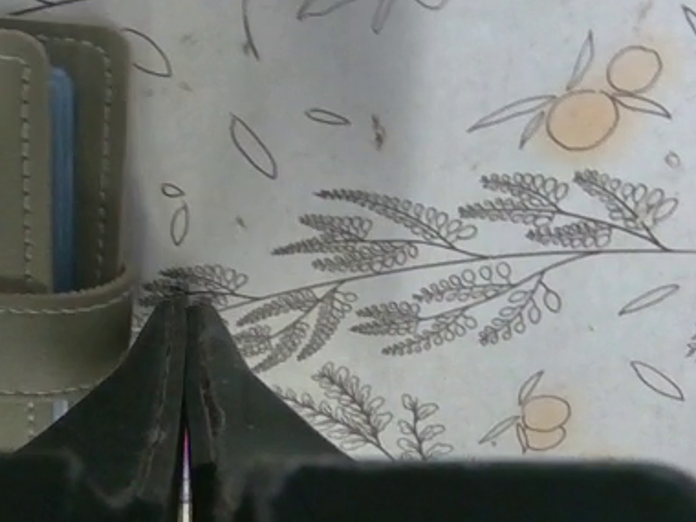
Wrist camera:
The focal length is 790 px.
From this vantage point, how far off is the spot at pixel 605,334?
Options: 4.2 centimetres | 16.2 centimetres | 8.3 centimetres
16.2 centimetres
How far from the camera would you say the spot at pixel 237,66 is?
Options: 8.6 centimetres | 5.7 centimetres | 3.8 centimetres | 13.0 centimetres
13.0 centimetres
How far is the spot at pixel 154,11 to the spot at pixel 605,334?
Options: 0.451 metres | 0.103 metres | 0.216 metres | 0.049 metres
0.103 metres
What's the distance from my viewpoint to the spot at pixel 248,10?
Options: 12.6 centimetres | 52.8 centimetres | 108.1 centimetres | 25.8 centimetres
12.6 centimetres
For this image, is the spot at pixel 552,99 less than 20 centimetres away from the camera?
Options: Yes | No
Yes
